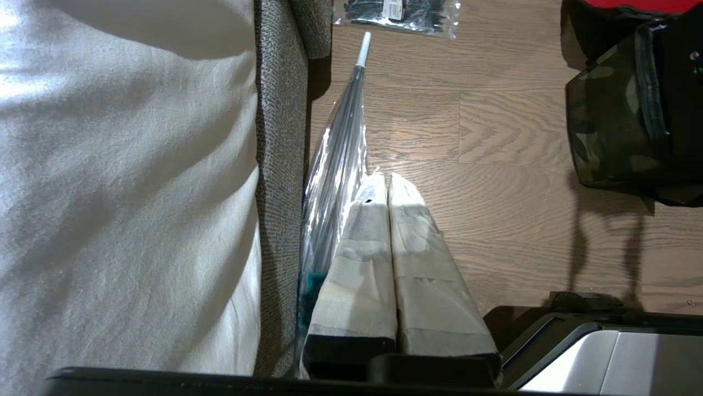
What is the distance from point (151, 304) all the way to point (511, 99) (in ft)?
2.144

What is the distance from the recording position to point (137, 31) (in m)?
0.151

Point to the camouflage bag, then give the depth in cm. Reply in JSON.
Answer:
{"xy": [609, 131], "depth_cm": 53.7}

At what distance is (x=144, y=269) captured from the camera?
0.156 m

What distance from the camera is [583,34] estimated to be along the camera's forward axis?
623 mm

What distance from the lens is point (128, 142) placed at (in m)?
0.144

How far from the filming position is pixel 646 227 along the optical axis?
1.986 ft

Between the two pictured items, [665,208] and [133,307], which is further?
[665,208]

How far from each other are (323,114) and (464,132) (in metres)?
0.257

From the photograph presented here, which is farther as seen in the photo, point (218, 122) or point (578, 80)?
point (578, 80)

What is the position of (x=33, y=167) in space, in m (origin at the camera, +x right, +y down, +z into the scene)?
(-0.095, -0.011, 0.107)

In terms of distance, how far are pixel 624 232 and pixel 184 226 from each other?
70.5 cm

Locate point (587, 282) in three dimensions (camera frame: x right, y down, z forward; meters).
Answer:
(0.412, 0.138, 0.601)

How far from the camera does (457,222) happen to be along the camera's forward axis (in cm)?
61.8

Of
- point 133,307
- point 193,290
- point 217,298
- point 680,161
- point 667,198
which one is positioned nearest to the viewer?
point 133,307

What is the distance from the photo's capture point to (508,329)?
60.3cm

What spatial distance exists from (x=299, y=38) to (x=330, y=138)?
0.653 feet

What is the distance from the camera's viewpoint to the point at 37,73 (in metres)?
0.108
